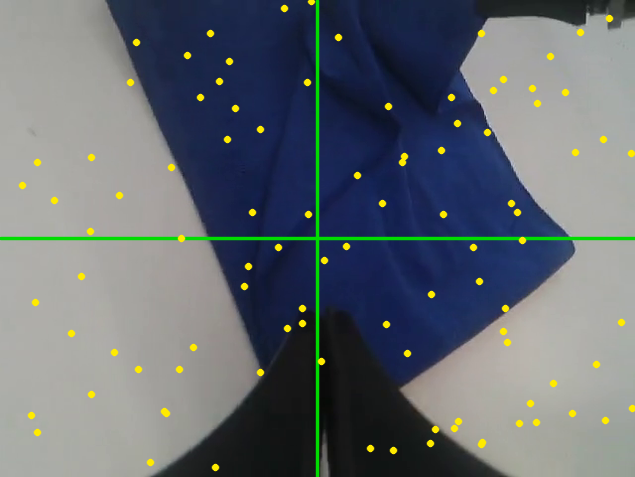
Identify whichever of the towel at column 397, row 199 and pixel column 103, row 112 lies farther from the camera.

The towel at column 397, row 199 is farther.

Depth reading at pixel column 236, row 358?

It's about 0.291 m away.

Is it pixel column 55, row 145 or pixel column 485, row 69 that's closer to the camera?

The closer one is pixel column 55, row 145.

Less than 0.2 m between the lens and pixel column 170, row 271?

no

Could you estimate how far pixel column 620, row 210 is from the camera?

Maybe 0.495 m.

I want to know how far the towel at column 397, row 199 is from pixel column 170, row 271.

They're about 0.171 m apart.

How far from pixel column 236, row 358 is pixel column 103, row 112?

The distance is about 0.176 m.

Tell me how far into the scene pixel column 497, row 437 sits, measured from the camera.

0.347 m or so.

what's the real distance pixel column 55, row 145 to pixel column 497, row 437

About 0.349 m apart.

